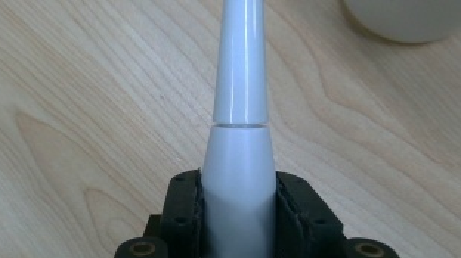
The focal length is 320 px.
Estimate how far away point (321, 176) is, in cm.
15.2
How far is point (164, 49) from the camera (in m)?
0.164
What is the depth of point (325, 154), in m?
0.153
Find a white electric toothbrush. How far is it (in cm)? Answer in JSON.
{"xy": [240, 170], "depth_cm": 8.8}
